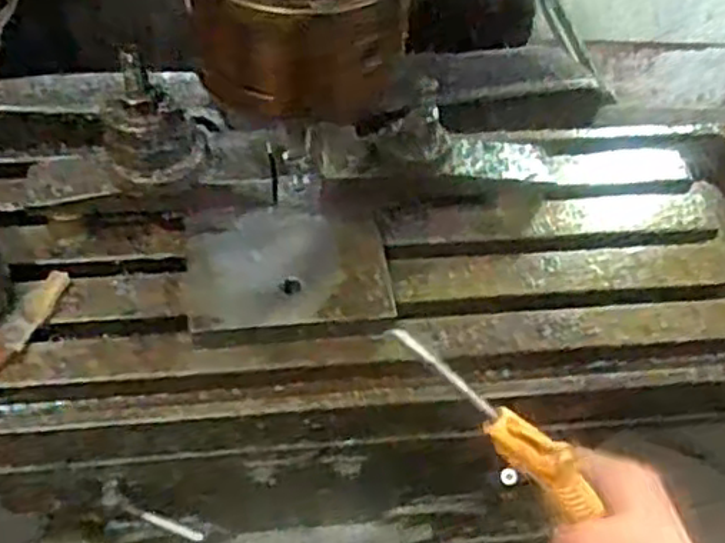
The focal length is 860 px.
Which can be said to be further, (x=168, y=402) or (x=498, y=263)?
(x=498, y=263)

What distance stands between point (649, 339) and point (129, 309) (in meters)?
0.333

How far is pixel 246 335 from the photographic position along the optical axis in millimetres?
533

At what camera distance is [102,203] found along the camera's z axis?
57.4 centimetres

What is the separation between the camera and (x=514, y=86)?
69.7 centimetres

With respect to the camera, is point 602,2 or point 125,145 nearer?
point 125,145

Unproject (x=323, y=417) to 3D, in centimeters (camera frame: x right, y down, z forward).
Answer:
(-2.4, 9.0, 52.5)

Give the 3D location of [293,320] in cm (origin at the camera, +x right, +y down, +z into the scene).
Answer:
(-4.2, 3.0, 52.4)

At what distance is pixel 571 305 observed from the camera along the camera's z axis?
58.1cm

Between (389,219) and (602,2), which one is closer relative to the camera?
(389,219)

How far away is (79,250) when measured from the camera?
1.860 feet

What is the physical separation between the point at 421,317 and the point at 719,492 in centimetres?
150.4

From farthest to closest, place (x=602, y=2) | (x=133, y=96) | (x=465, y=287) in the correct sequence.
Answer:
(x=602, y=2), (x=465, y=287), (x=133, y=96)

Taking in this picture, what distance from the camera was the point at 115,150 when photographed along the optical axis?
53.5 centimetres

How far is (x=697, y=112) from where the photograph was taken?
2.055 m

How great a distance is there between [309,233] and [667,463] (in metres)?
1.495

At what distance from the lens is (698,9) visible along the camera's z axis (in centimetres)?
185.8

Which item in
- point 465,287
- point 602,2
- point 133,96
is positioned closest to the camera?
point 133,96

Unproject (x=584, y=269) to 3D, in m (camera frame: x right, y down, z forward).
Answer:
(0.152, -0.002, 0.594)

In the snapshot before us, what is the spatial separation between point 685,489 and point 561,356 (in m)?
1.446

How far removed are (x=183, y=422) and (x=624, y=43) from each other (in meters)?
1.667

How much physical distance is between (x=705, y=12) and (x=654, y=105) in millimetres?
242

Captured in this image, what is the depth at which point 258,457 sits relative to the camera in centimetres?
54.2
